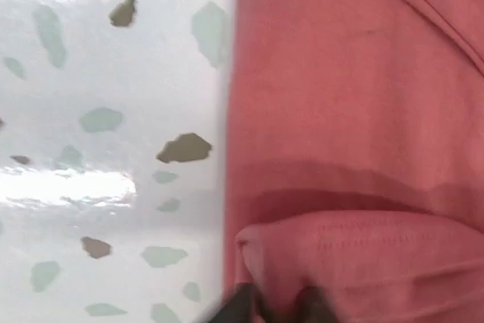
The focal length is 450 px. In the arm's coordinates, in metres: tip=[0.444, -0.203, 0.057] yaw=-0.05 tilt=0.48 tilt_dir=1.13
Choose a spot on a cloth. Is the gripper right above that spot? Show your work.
Cloth: at (445, 159)
Spot straight below the gripper: (281, 292)
Gap right in the picture ≈ 0.070 m
Gap up in the picture ≈ 0.034 m
Picture right, in the arm's axes = (cos(yaw), sin(yaw)) = (cos(-0.05), sin(-0.05)) = (0.999, -0.050)
Picture up, in the arm's axes = (-sin(yaw), cos(yaw)) = (0.050, 0.999)
Move = gap right × picture right + gap up × picture up = 0.070 × (0.999, -0.050) + 0.034 × (0.050, 0.999) = (0.072, 0.030) m
Target = tip + move = (0.444, -0.203) + (0.072, 0.030) = (0.516, -0.173) m
Length of the move = √(0.072² + 0.030²) = 0.078 m
Lined up (within 0.02 m)? 0.078 ≥ 0.02, so no
